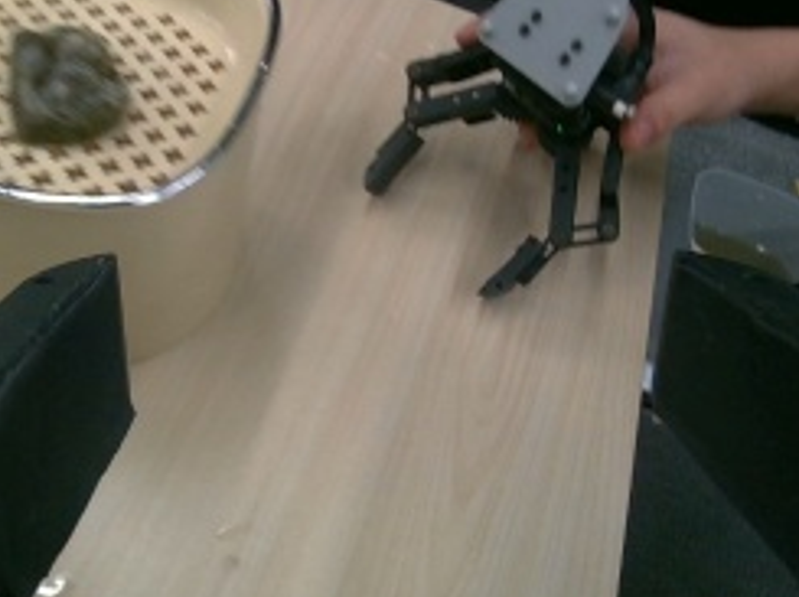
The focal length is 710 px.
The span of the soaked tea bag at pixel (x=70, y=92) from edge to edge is 3.7 cm.
